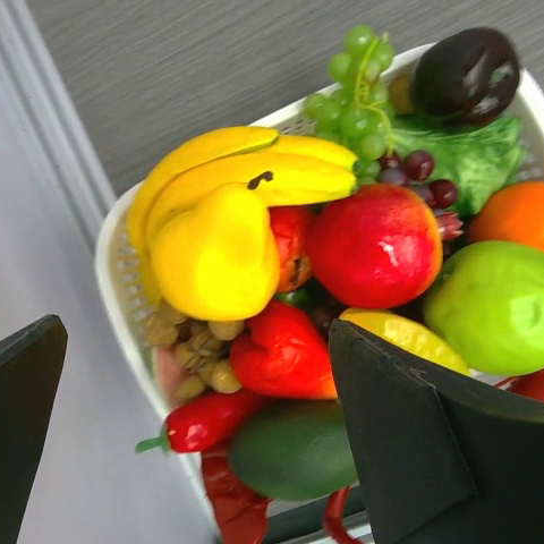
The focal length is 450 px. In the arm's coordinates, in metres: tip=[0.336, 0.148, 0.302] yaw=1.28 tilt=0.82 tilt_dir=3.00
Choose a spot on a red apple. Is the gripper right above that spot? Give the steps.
Red apple: pixel (375, 244)
Where the gripper would land: (227, 297)
Gap right in the image ≈ 0.079 m
Gap up in the image ≈ 0.029 m
Image right, in the arm's axes = (cos(yaw), sin(yaw)) = (cos(1.28), sin(1.28)) = (0.287, 0.958)
Image up, in the arm's axes = (-sin(yaw), cos(yaw)) = (-0.958, 0.287)
Move = gap right * image right + gap up * image up = 0.079 * (0.287, 0.958) + 0.029 * (-0.958, 0.287) = (-0.005, 0.084) m
Goal = tip + move = (0.336, 0.148) + (-0.005, 0.084) = (0.331, 0.232) m
Length of the move = sqrt((-0.005)^2 + 0.084^2) = 0.084 m
Lined up (within 0.02 m)? 0.084 >= 0.02, so no
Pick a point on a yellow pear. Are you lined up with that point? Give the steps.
Yellow pear: pixel (213, 255)
Where the gripper would land: (227, 297)
Gap right in the image ≈ -0.006 m
Gap up in the image ≈ 0.022 m
Image right, in the arm's axes = (cos(yaw), sin(yaw)) = (cos(1.28), sin(1.28)) = (0.287, 0.958)
Image up, in the arm's axes = (-sin(yaw), cos(yaw)) = (-0.958, 0.287)
Move = gap right * image right + gap up * image up = -0.006 * (0.287, 0.958) + 0.022 * (-0.958, 0.287) = (-0.023, 0.001) m
Goal = tip + move = (0.336, 0.148) + (-0.023, 0.001) = (0.313, 0.149) m
Length of the move = sqrt((-0.023)^2 + 0.001^2) = 0.023 m
Lined up (within 0.02 m)? 0.023 >= 0.02, so no
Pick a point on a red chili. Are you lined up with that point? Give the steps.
Red chili: pixel (207, 419)
Where the gripper would land: (227, 297)
Gap right in the image ≈ -0.017 m
Gap up in the image ≈ -0.086 m
Image right, in the arm's axes = (cos(yaw), sin(yaw)) = (cos(1.28), sin(1.28)) = (0.287, 0.958)
Image up, in the arm's axes = (-sin(yaw), cos(yaw)) = (-0.958, 0.287)
Move = gap right * image right + gap up * image up = -0.017 * (0.287, 0.958) + (-0.086) * (-0.958, 0.287) = (0.078, -0.041) m
Goal = tip + move = (0.336, 0.148) + (0.078, -0.041) = (0.414, 0.107) m
Length of the move = sqrt(0.078^2 + (-0.041)^2) = 0.088 m
Lined up (within 0.02 m)? 0.088 >= 0.02, so no
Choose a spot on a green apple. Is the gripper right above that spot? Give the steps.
Green apple: pixel (502, 306)
Where the gripper would land: (227, 297)
Gap right in the image ≈ 0.146 m
Gap up in the image ≈ -0.004 m
Image right, in the arm's axes = (cos(yaw), sin(yaw)) = (cos(1.28), sin(1.28)) = (0.287, 0.958)
Image up, in the arm's axes = (-sin(yaw), cos(yaw)) = (-0.958, 0.287)
Move = gap right * image right + gap up * image up = 0.146 * (0.287, 0.958) + (-0.004) * (-0.958, 0.287) = (0.046, 0.139) m
Goal = tip + move = (0.336, 0.148) + (0.046, 0.139) = (0.382, 0.287) m
Length of the move = sqrt(0.046^2 + 0.139^2) = 0.146 m
Lined up (within 0.02 m)? 0.146 >= 0.02, so no
